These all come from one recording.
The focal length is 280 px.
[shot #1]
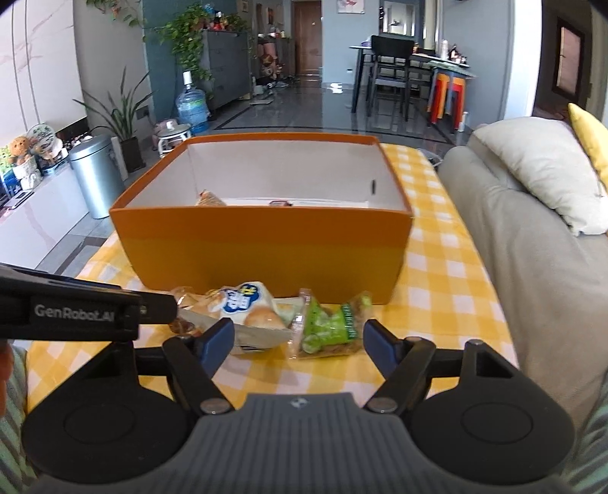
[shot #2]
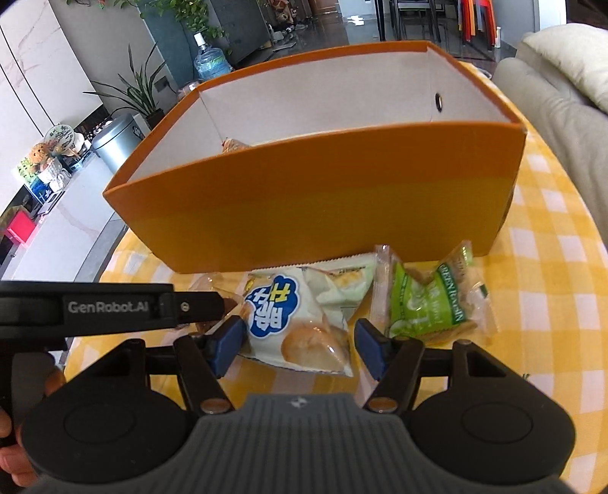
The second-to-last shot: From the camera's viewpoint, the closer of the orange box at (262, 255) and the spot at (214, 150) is the orange box at (262, 255).
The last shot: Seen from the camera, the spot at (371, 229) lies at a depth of 6.8 in.
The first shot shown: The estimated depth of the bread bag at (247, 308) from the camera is 8.2 in.
